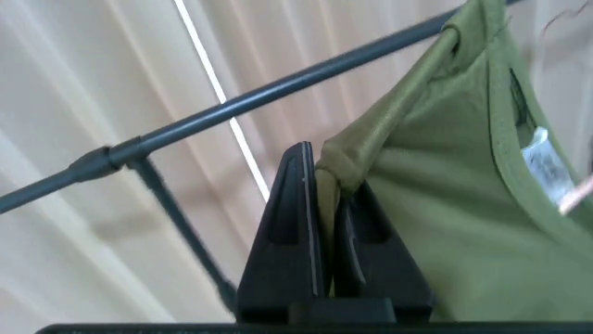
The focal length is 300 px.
distance camera to the spot at (264, 181) ... 67cm.
the spot at (246, 50) to the spot at (264, 181) dist ... 28cm.
the spot at (271, 33) depth value ... 52cm.
measured distance the spot at (94, 293) to the spot at (57, 76) ... 51cm.
range to the spot at (94, 293) ... 70cm.
depth at the spot at (57, 76) ... 47cm.
the spot at (246, 50) camera range ... 53cm.
the spot at (271, 33) / the spot at (34, 76) distance ... 38cm.
